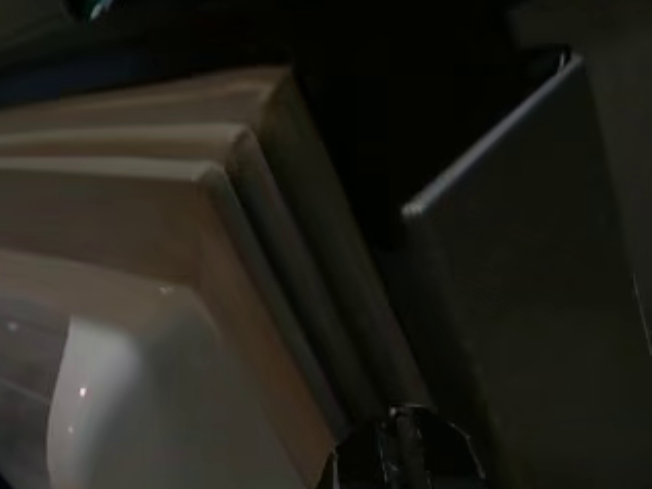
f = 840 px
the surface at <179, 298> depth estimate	125 millimeters
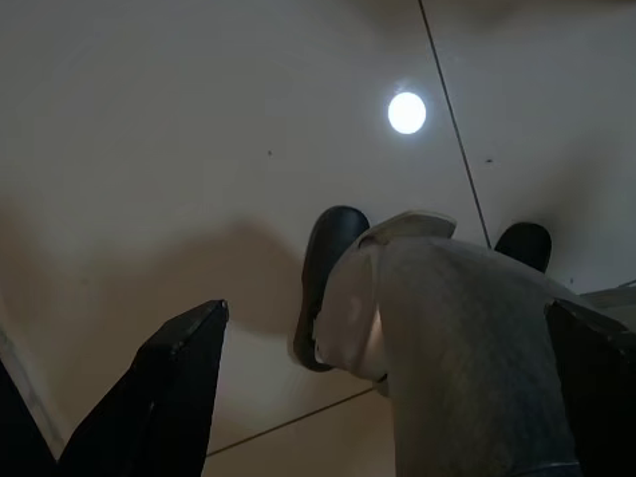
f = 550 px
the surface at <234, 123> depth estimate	594 millimeters
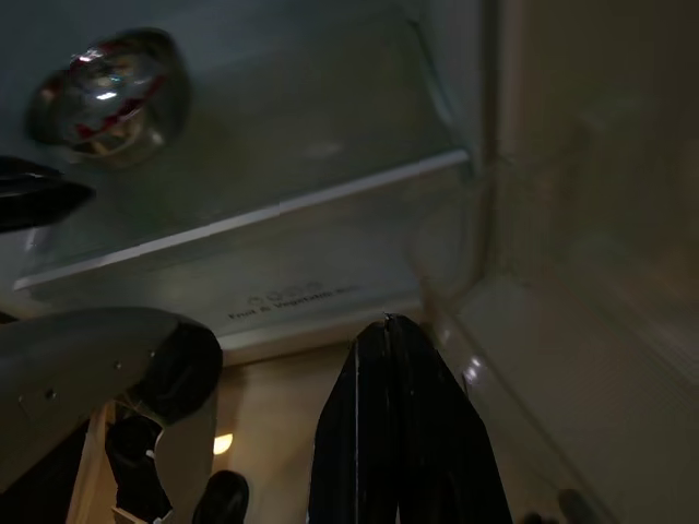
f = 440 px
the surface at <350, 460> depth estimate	68 millimeters
